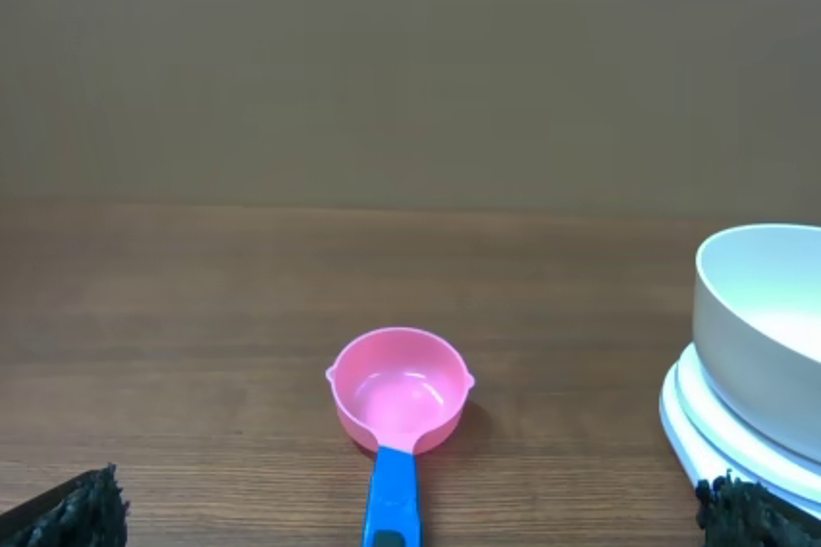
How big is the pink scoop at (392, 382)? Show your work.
True size ≈ 7.6 cm
Opposite edges: (351, 341), (447, 437)
Size in the image = √((447 - 351)² + (437 - 341)²) = 136 px
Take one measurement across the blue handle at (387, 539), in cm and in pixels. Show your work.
True size ≈ 2.4 cm
Opposite edges: (364, 538), (419, 542)
Size in the image = √((419 - 364)² + (542 - 538)²) = 55 px
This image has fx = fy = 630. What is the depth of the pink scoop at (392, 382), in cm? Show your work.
Depth = focal length × true size / size in the image = 630 × 7.6 / 136 = 35.2 cm
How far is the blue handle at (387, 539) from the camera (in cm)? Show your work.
Depth = focal length × true size / size in the image = 630 × 2.4 / 55 = 27.5 cm
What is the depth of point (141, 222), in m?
0.569
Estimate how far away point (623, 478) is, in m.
0.329
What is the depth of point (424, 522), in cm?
29.8
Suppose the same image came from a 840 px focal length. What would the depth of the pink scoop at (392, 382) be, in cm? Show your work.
Depth = focal length × true size / size in the image = 840 × 7.6 / 136 = 46.9 cm
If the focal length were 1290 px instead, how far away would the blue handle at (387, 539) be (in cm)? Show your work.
Depth = focal length × true size / size in the image = 1290 × 2.4 / 55 = 56.3 cm
